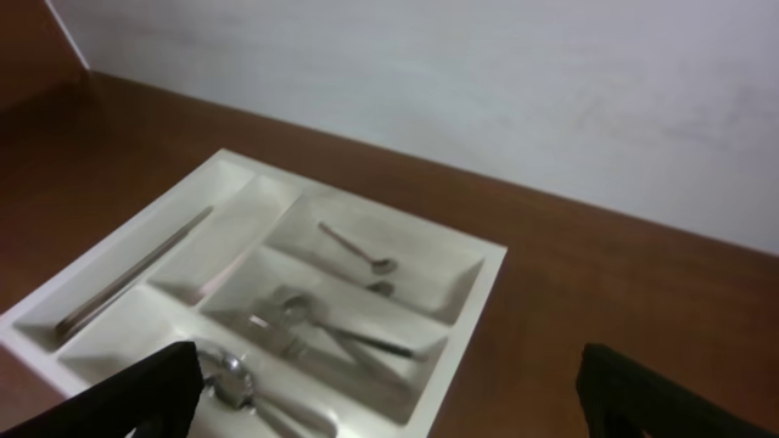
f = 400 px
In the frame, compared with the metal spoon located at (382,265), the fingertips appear lower.
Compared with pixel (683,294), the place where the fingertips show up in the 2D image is lower.
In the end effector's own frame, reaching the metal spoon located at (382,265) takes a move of 0.6 centimeters left, 18.2 centimeters down and 34.2 centimeters forward.
